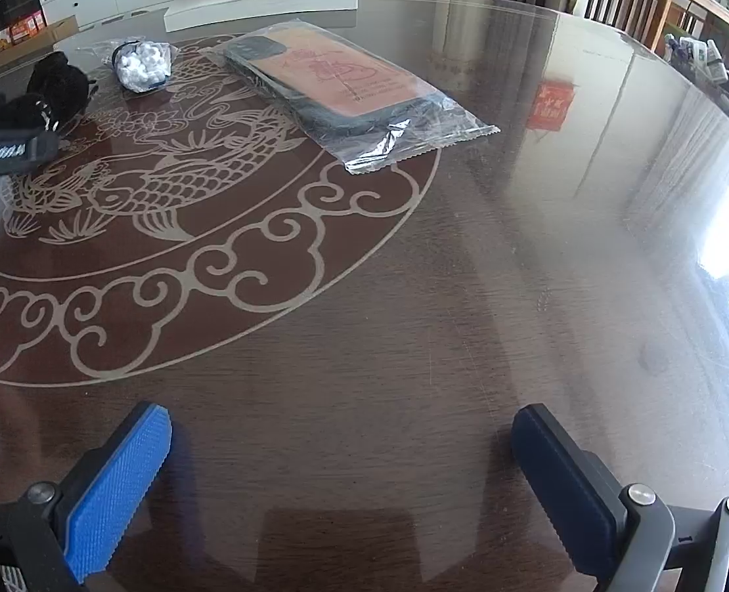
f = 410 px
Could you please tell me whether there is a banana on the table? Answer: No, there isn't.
How far away from the viewer does pixel (653, 363) sit? Round it. Tell me briefly. Answer: 13 centimetres or so.
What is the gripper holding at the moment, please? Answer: Nothing; it is empty.
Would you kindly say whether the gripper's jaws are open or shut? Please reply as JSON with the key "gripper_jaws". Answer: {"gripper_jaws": "open"}
Find the distance between the pouch located at (52, 92) and pixel (526, 281). Round it. Tell me briefly. Answer: Just about 30 centimetres.
